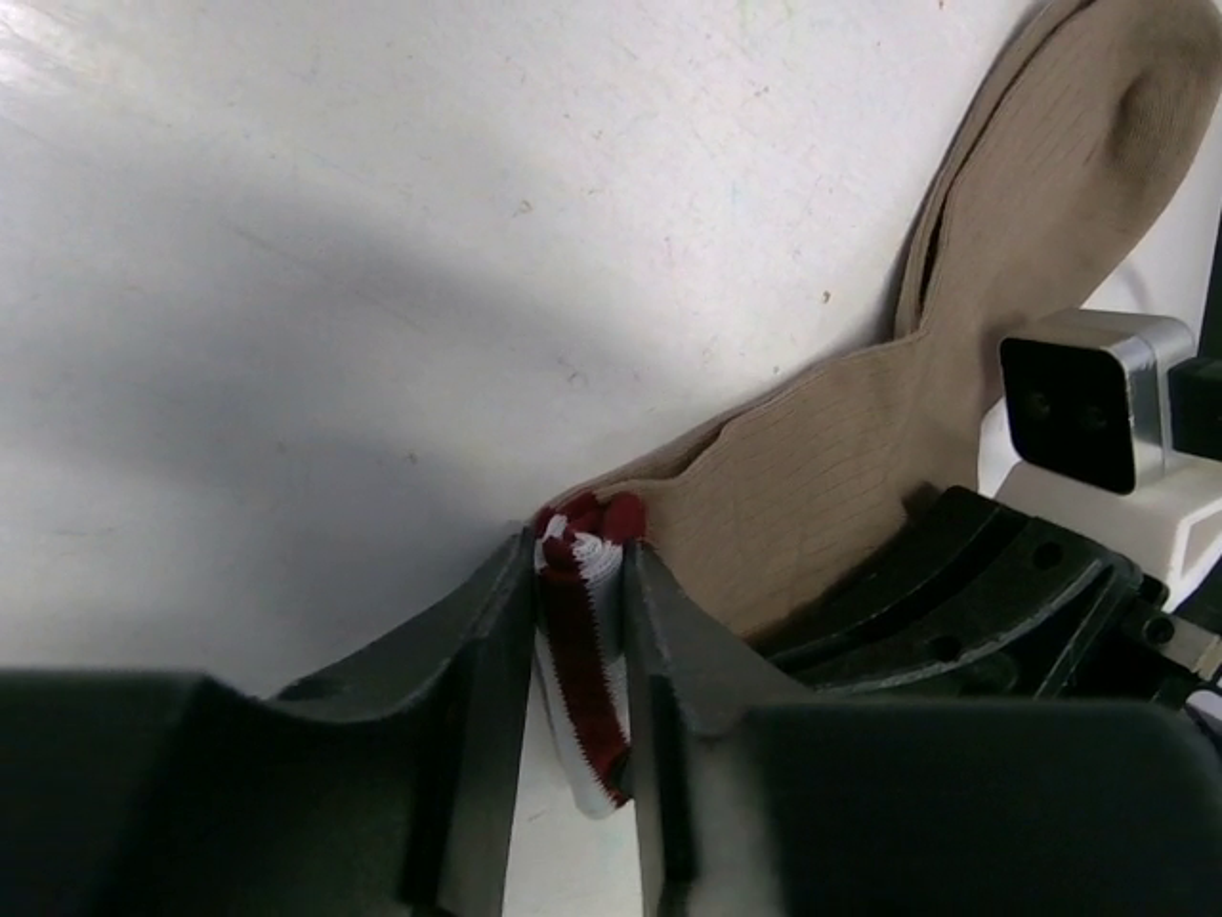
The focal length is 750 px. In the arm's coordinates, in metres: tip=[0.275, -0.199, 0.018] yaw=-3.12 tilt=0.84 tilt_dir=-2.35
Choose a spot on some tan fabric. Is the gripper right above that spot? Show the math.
Tan fabric: at (774, 497)
Spot straight below the gripper: (578, 552)
Offset right in the image ~ 0.060 m
Offset up in the image ~ -0.002 m
Image right, in the arm's axes = (cos(yaw), sin(yaw)) = (cos(-3.12), sin(-3.12)) = (-1.000, -0.022)
Image up, in the arm's axes = (-sin(yaw), cos(yaw)) = (0.022, -1.000)
Move = offset right * image right + offset up * image up = 0.060 * (-1.000, -0.022) + (-0.002) * (0.022, -1.000) = (-0.060, 0.001) m
Goal = tip + move = (0.275, -0.199) + (-0.060, 0.001) = (0.215, -0.198) m
Length of the move = sqrt((-0.060)**2 + 0.001**2) = 0.060 m
Lined up (within 0.02 m)? 0.060 >= 0.02, so no
